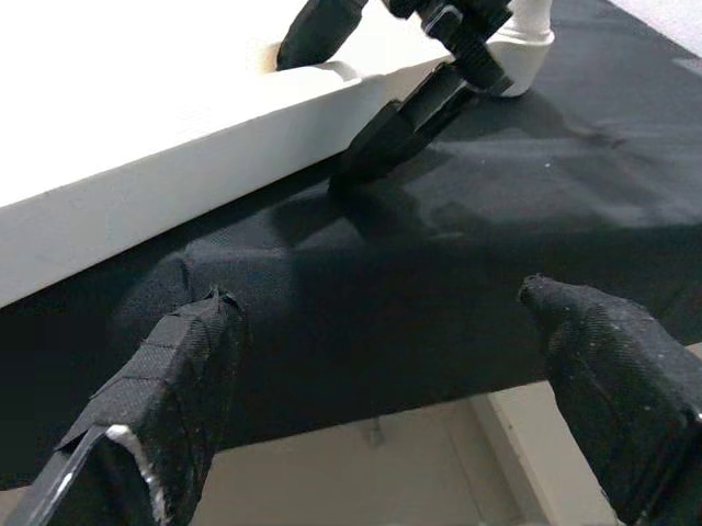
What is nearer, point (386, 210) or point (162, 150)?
point (162, 150)

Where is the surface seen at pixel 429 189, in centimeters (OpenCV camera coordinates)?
(3.5, -3.5, 21.1)

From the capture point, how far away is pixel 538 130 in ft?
0.89

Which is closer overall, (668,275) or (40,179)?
(40,179)

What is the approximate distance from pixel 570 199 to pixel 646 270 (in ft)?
0.18

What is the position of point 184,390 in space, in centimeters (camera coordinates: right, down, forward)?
(-2.7, 2.0, 7.0)

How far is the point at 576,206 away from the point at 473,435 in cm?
68.7

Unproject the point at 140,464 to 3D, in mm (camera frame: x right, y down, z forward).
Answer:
(-30, 28, 61)

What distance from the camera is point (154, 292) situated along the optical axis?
16.3 cm

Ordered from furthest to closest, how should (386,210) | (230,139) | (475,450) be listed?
(475,450) → (386,210) → (230,139)

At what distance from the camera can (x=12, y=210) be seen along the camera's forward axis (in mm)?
118

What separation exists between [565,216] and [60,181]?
0.20 meters

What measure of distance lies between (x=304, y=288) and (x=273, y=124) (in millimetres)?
65

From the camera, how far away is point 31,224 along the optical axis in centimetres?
12.4

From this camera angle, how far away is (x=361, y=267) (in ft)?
0.59

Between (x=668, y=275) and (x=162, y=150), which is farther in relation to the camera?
(x=668, y=275)

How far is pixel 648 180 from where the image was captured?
0.817 feet

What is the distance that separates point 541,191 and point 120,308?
199 millimetres

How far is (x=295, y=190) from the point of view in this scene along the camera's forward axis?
0.20 metres

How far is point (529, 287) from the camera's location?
105mm

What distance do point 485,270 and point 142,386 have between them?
0.16 m

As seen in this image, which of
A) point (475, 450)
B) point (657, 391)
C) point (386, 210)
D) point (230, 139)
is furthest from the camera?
point (475, 450)

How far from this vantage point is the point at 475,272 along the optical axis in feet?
0.65
